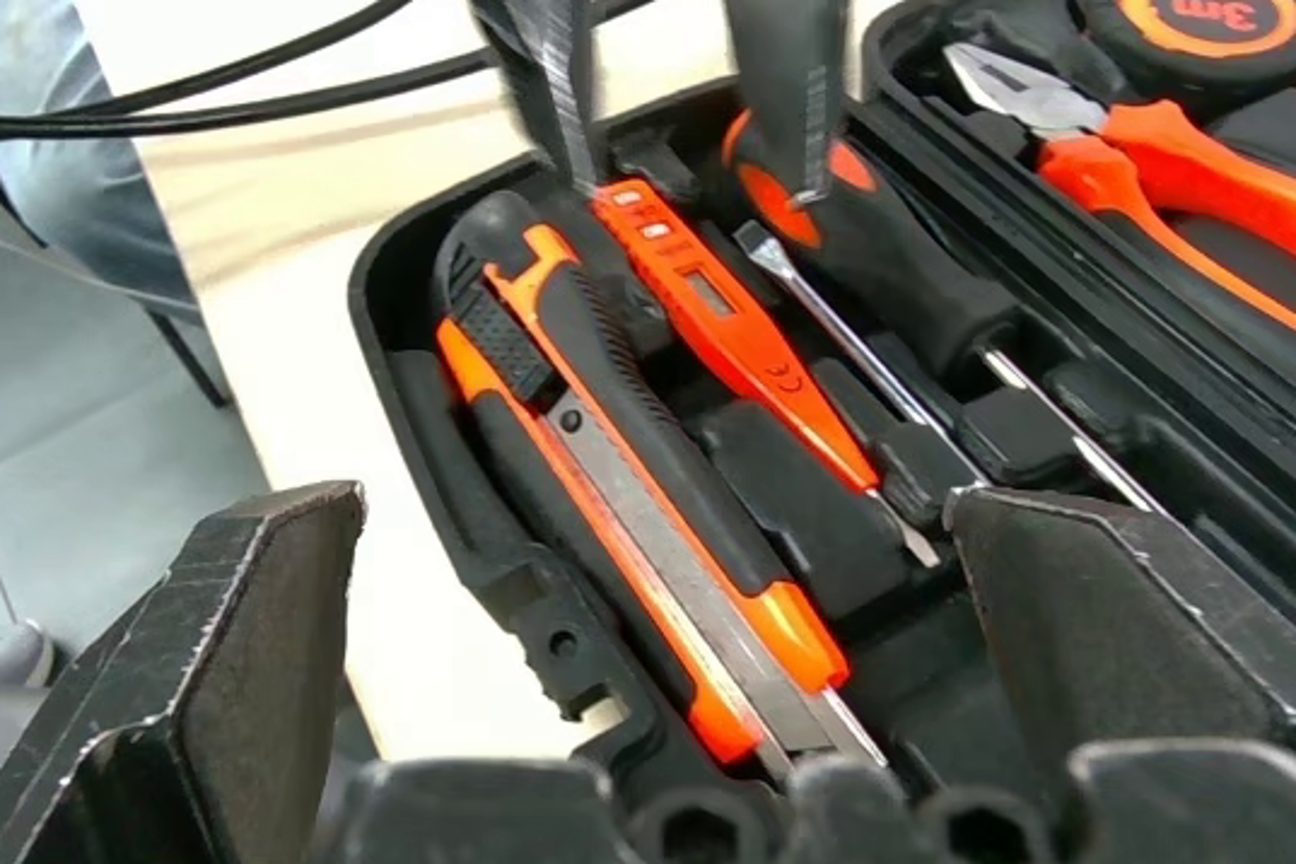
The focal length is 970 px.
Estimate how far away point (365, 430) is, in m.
0.23
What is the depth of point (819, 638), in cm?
16.9
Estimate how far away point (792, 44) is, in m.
0.16
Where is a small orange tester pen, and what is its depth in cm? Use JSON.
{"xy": [717, 334], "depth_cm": 21.2}
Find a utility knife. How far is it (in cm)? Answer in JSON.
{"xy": [640, 524], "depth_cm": 18.8}
